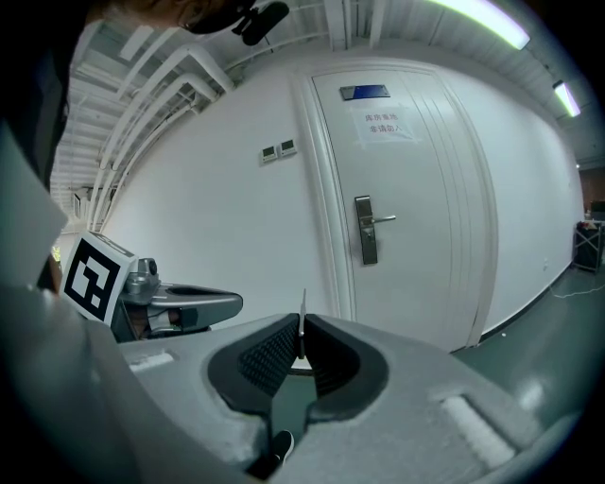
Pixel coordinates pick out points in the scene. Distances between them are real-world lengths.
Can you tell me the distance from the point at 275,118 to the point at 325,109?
28.7 cm

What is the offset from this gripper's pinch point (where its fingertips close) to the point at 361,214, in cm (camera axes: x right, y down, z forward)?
(27.9, -18.0, 52.7)

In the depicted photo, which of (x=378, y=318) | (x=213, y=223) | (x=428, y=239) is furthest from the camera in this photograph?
(x=213, y=223)

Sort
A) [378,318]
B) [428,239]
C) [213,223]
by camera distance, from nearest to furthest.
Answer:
[428,239] < [378,318] < [213,223]

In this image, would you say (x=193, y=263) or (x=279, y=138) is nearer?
(x=279, y=138)

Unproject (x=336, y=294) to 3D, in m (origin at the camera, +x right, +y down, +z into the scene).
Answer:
(0.166, 0.271, 0.690)

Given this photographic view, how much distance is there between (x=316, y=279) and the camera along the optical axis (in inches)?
28.12

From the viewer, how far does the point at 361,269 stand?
2.190ft

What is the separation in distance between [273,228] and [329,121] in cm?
64.6

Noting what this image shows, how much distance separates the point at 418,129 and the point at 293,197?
77.9 cm

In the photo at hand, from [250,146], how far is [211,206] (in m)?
0.440

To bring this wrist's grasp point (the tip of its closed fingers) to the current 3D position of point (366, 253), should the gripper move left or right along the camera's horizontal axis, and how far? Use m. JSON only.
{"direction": "right", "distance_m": 0.308}

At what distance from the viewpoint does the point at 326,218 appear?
658 millimetres

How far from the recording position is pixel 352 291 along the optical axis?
2.254 ft

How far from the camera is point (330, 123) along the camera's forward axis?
0.617m

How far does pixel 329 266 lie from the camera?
687mm

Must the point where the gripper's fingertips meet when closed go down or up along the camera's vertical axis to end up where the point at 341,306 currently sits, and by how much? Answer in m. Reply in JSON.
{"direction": "down", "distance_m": 0.289}

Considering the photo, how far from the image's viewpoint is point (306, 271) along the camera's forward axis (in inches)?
28.37

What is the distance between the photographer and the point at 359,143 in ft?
1.969

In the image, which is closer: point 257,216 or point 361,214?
point 361,214

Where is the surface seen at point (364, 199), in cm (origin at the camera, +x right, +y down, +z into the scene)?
(28.5, -19.3, 62.4)

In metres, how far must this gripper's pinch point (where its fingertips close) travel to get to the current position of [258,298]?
0.798

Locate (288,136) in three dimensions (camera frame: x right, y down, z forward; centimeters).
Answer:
(-7.8, -55.9, 66.0)

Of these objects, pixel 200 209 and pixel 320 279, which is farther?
pixel 200 209

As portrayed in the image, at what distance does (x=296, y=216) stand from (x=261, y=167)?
1.107ft

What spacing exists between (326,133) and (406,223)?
0.598m

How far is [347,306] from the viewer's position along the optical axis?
69.0 cm
